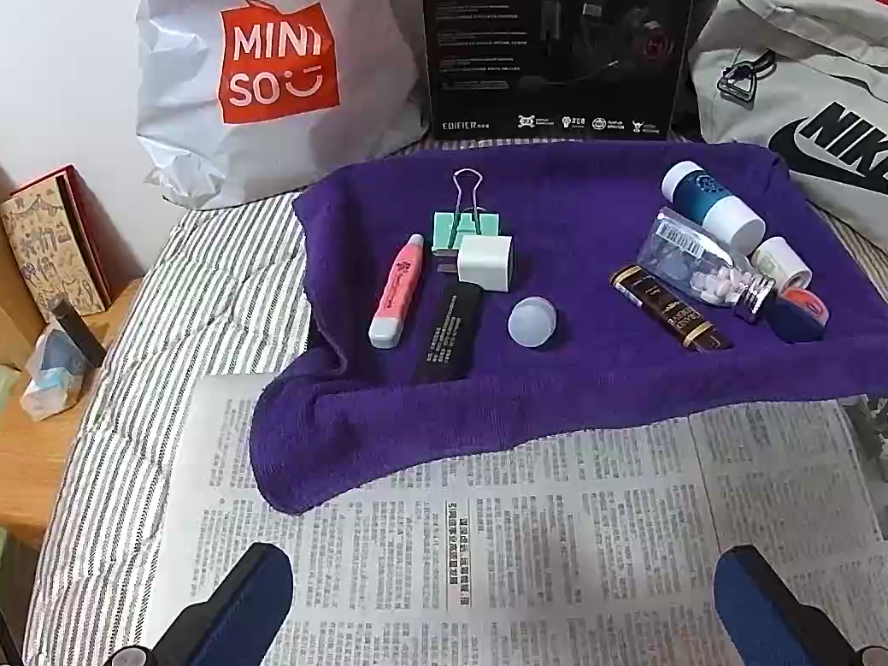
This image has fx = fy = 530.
Which side border of the image, left or right, has more space between it and the white Miniso bag at <256, 30>?
Right.
If the camera swivels sideways, in which direction, left or right, does the blue-white bottle at <711, 203> get centred before it is lost?
Right.
Suppose someone at the camera is told the white ball is rightward of the white roll. Were they told the truth?
No.
Which way should a virtual pan shift the view, left or right, so that the white roll drifts toward the centre?
Right.
